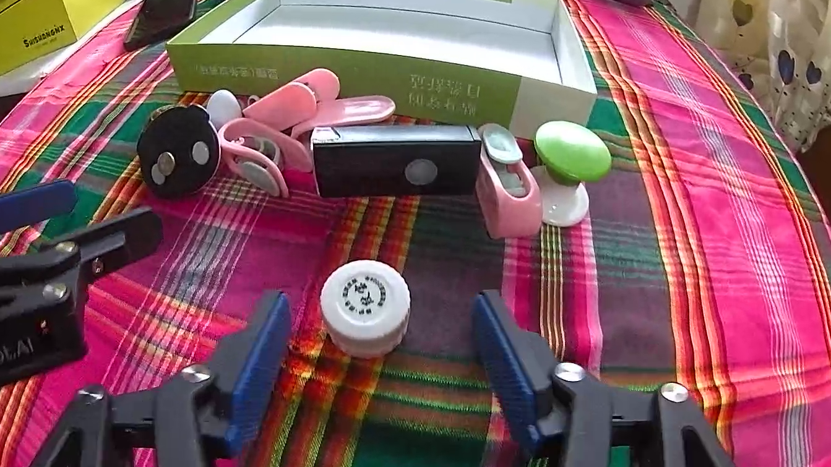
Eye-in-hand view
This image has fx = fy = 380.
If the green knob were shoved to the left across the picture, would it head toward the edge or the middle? The middle
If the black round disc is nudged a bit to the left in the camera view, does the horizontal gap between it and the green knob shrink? No
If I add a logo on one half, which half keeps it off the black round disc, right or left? Right
